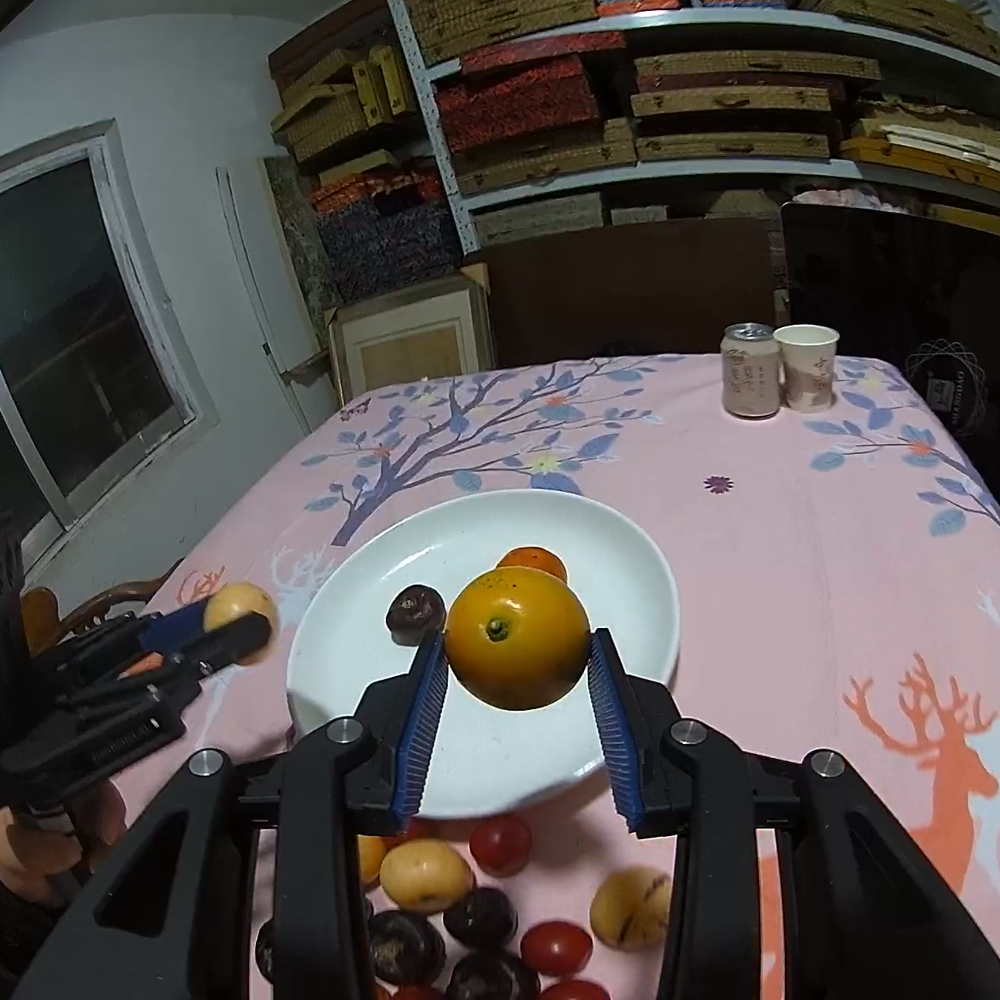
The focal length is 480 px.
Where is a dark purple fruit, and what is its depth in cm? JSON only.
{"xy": [414, 612], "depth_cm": 31.2}
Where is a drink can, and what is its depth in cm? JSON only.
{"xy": [750, 372], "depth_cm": 42.6}
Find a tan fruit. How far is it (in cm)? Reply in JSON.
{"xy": [238, 606], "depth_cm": 18.9}
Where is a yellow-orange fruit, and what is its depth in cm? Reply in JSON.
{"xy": [518, 641], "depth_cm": 10.8}
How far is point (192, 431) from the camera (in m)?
1.23
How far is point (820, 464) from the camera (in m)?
0.37
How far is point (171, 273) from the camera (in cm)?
101.6
